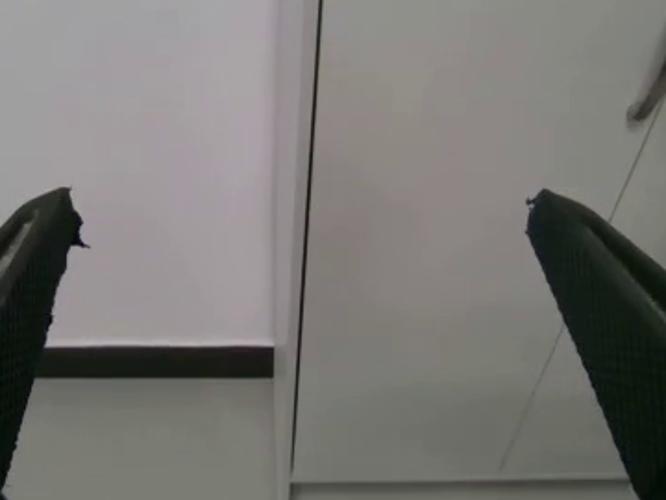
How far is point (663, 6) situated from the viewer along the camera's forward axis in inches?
17.24

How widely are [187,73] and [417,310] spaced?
38.4cm

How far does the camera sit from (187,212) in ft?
2.68

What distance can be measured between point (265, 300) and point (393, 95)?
549 millimetres

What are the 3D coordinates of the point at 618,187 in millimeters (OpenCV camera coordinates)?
(235, -52, 531)

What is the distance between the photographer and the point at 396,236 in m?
0.53

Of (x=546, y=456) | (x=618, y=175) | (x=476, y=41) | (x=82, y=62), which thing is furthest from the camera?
(x=546, y=456)

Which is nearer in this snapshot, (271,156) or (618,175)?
(618,175)

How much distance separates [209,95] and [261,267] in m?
0.28

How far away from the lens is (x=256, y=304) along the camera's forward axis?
941mm

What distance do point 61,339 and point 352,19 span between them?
75.7 centimetres

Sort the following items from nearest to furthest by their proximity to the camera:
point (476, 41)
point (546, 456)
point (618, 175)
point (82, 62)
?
1. point (476, 41)
2. point (618, 175)
3. point (82, 62)
4. point (546, 456)

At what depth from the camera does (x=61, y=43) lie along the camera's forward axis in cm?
65.7

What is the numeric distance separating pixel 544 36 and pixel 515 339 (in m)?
0.32

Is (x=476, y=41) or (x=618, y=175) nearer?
(x=476, y=41)

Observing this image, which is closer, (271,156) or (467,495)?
(271,156)

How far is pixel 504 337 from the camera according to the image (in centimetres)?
63.6

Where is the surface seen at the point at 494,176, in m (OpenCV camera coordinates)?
(0.128, -0.060, 0.504)

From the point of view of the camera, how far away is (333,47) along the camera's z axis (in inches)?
16.24

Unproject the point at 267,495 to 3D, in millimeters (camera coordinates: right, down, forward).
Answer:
(-101, 365, 900)

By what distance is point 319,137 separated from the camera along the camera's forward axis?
45.5 centimetres

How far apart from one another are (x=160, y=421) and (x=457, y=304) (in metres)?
0.58

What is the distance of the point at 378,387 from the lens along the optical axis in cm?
66.3
